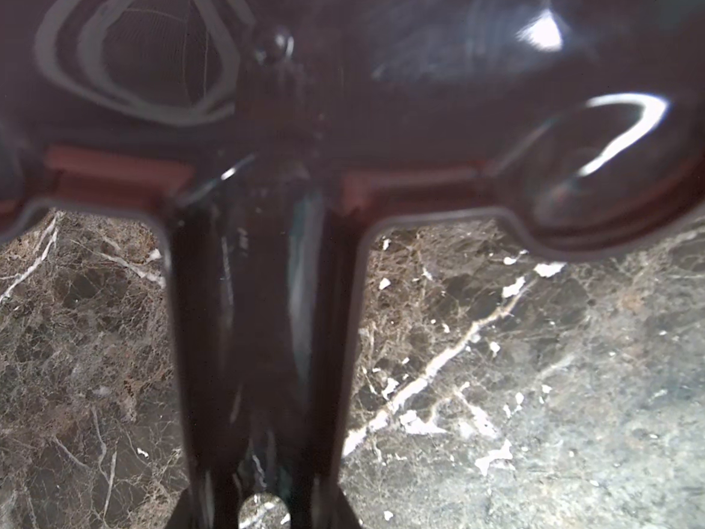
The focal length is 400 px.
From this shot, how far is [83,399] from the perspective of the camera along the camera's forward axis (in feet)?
0.845

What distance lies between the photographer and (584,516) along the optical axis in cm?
21.0

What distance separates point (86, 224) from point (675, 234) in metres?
0.336

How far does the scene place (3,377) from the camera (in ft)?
0.890

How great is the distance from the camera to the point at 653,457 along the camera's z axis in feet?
0.684

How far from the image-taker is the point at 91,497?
0.825 feet

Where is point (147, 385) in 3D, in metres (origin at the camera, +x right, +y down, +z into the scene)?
(-0.139, 0.077, 0.249)

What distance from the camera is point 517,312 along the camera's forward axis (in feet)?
0.722

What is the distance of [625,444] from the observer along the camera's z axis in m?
0.210

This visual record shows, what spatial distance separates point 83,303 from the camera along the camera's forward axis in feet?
0.859

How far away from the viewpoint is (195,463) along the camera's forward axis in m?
0.071

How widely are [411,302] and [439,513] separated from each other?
102 millimetres

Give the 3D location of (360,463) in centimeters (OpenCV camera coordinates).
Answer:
(0.2, 10.2, 22.6)

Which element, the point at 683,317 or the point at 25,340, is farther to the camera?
the point at 25,340

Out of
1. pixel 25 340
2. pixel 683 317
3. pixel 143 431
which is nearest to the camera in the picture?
pixel 683 317

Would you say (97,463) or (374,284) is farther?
(97,463)

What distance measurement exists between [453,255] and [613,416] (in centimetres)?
9.5

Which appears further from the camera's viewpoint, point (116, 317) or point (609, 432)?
point (116, 317)

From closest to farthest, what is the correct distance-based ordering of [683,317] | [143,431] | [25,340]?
1. [683,317]
2. [143,431]
3. [25,340]

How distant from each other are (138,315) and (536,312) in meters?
0.235

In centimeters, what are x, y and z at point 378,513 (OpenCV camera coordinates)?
(1.2, 12.6, 22.3)

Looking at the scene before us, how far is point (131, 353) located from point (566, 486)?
0.837 feet

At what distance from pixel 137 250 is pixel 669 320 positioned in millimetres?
288
